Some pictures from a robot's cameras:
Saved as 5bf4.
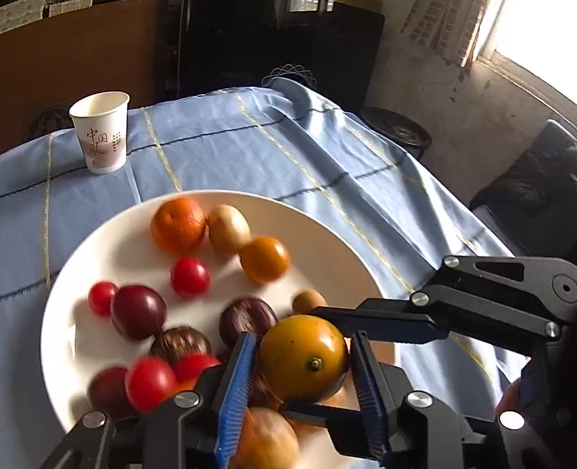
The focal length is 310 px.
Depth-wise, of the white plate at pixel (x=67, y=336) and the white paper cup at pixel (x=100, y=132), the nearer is the white plate.
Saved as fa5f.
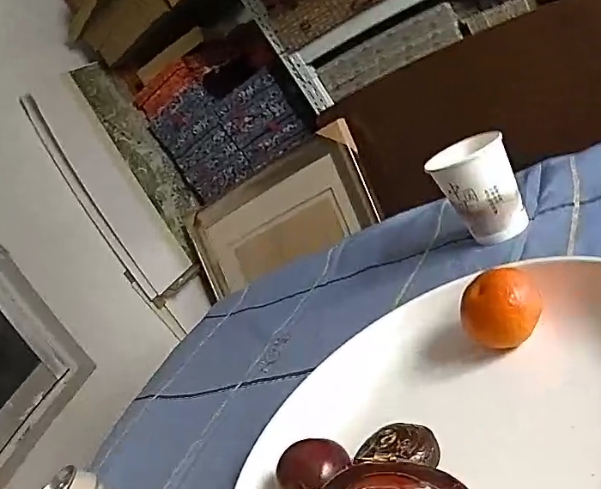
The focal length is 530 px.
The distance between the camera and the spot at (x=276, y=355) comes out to 51 cm.
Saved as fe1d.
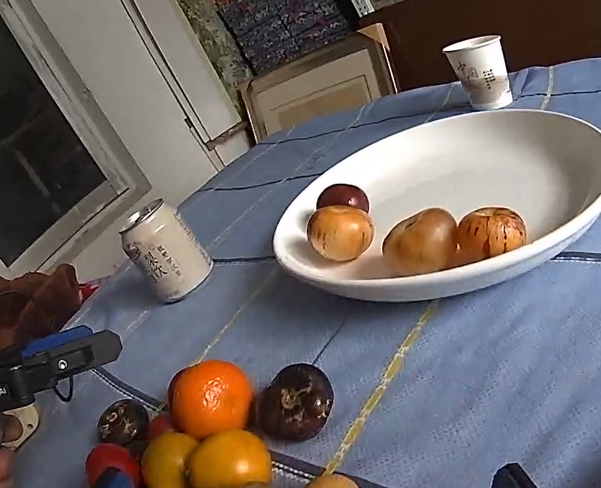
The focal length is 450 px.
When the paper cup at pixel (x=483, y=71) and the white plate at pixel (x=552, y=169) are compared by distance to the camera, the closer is the white plate.
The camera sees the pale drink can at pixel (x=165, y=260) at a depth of 41 cm.
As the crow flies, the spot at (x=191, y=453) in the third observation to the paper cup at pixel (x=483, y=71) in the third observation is 49 cm.
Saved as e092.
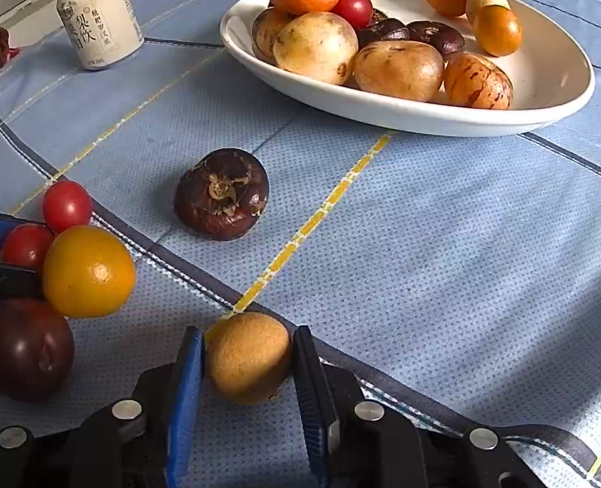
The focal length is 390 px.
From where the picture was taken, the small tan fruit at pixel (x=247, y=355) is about 11 cm away.
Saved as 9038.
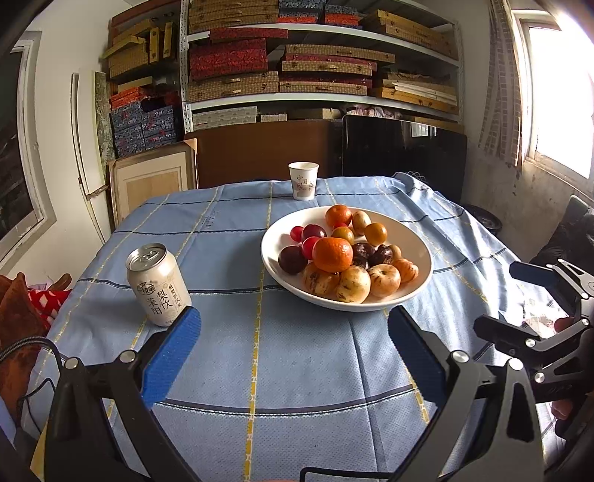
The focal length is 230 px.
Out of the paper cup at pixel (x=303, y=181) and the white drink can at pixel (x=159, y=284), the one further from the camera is the paper cup.
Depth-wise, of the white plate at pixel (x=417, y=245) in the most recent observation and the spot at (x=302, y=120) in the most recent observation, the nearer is the white plate at pixel (x=417, y=245) in the most recent observation.
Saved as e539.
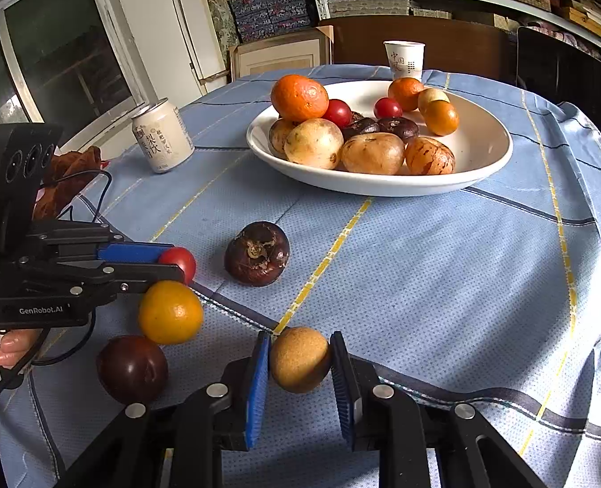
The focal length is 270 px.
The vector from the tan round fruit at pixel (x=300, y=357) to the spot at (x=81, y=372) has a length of 17 cm.
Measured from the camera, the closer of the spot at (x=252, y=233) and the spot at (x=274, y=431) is the spot at (x=274, y=431).
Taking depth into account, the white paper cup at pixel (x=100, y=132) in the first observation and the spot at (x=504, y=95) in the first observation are 146 cm apart.
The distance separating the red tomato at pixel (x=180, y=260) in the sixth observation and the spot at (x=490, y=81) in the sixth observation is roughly 61 cm.
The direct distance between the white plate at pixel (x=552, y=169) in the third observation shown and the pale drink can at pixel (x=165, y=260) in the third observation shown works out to 34 cm.
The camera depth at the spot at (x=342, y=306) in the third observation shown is 29 cm.
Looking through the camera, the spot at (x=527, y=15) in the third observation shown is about 104 cm away.
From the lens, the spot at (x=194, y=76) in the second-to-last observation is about 92 cm away.
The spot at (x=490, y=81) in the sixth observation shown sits 38 cm from the camera.
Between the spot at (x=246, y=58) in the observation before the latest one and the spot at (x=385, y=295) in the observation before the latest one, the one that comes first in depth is the spot at (x=385, y=295) in the observation before the latest one.
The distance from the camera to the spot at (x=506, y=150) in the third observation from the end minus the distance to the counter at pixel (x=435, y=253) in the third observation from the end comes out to 3 cm.
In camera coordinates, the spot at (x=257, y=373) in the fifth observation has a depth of 20 cm.
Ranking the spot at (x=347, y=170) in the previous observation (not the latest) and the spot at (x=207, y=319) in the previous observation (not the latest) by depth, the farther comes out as the spot at (x=347, y=170) in the previous observation (not the latest).
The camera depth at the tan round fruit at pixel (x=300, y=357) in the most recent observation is 10 cm.
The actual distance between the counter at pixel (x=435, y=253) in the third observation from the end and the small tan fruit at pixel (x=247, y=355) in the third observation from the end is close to 9 cm.
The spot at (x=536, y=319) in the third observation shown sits 20 cm from the camera.
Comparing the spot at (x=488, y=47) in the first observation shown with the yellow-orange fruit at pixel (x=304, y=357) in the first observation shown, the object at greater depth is the spot at (x=488, y=47) in the first observation shown.
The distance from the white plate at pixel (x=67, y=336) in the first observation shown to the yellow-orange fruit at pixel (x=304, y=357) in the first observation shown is 18 cm.
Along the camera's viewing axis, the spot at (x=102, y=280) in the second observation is 155 cm out.
